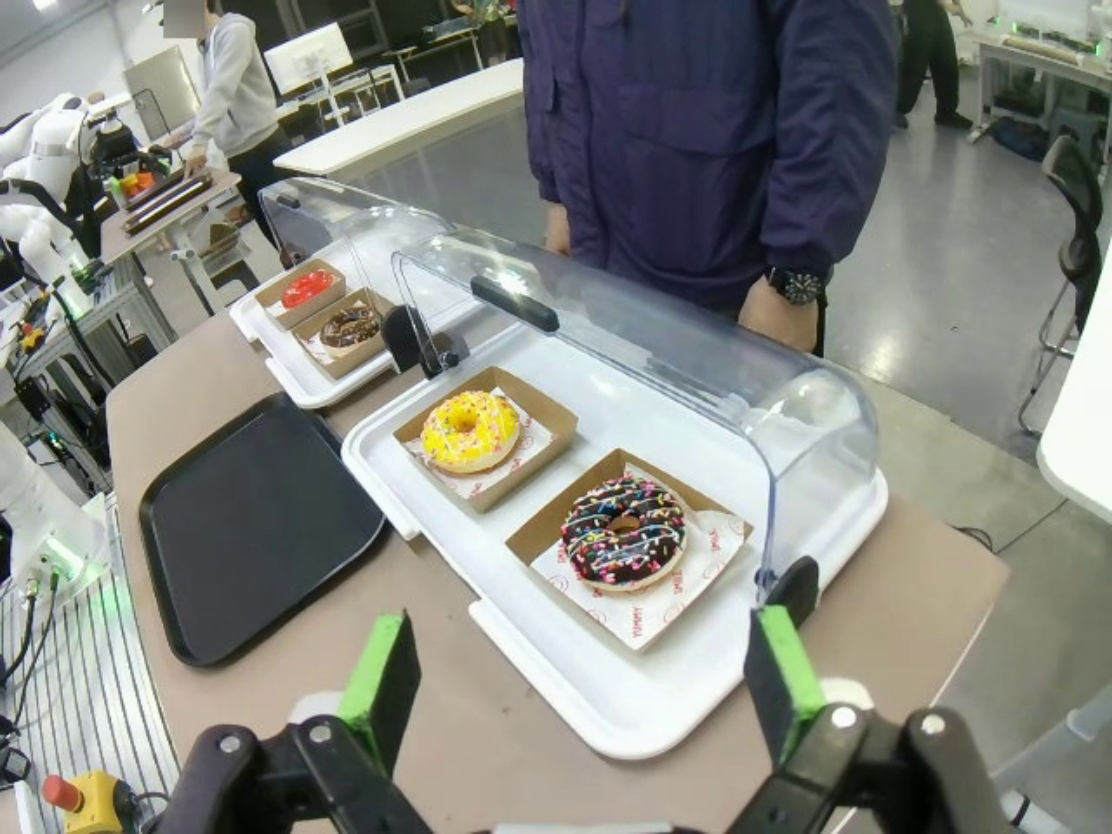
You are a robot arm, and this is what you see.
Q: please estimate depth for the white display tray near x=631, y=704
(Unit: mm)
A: roughly 391 mm
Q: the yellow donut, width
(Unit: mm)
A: roughly 90 mm
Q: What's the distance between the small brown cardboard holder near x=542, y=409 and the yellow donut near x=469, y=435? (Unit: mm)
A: roughly 73 mm
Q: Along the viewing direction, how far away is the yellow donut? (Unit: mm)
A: roughly 565 mm
